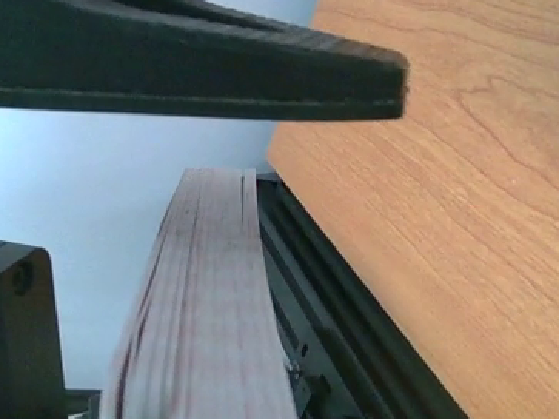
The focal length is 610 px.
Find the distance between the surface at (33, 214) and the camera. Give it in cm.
About 53.2 cm.
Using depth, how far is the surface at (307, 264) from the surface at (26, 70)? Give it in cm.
About 38.1 cm.
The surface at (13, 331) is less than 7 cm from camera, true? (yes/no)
No.
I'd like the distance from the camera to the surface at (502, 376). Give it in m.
About 0.265 m.
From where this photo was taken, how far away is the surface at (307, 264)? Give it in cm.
About 43.6 cm.
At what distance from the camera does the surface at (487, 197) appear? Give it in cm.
About 28.8 cm.
